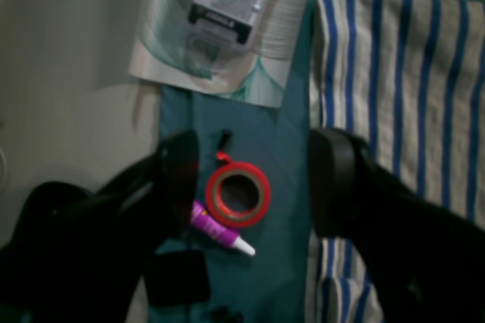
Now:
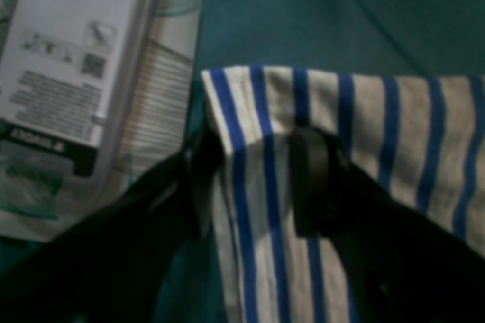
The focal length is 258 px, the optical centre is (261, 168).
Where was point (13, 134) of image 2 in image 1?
[207, 15]
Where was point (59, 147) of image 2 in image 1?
[231, 24]
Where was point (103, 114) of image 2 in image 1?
[258, 6]
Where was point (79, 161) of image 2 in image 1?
[241, 33]
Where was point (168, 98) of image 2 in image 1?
[290, 6]
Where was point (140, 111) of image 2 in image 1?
[270, 14]
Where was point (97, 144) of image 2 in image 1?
[252, 23]
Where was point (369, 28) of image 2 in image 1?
out of view
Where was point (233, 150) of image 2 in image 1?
[329, 38]
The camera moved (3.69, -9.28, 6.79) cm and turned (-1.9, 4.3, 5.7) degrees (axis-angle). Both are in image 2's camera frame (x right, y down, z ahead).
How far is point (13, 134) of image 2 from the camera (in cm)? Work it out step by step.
Match in image 1: (207, 15)
Lens distortion: small
Without the rotation = (207, 15) rotated by (1.9, -4.3, -5.7) degrees = (169, 7)
Parallax in x = 169 − 13 = 156 px
Pixels from centre = 169 − 261 = -92 px
Depth = (focal length × move right − pixels from centre × move ahead) ÷ parallax = (258 × 3.69 − (-92) × 6.79) ÷ 156 = (952.02 − (-624.68)) ÷ 156 = 1576.7 ÷ 156 = 10.1 cm
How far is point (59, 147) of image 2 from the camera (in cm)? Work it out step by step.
Match in image 1: (231, 24)
Lens distortion: small
Without the rotation = (231, 24) rotated by (1.9, -4.3, -5.7) degrees = (195, 15)
Parallax in x = 195 − 59 = 136 px
Pixels from centre = 195 − 261 = -66 px
Depth = (focal length × move right − pixels from centre × move ahead) ÷ parallax = (258 × 3.69 − (-66) × 6.79) ÷ 136 = (952.02 − (-448.14)) ÷ 136 = 1400.16 ÷ 136 = 10.3 cm
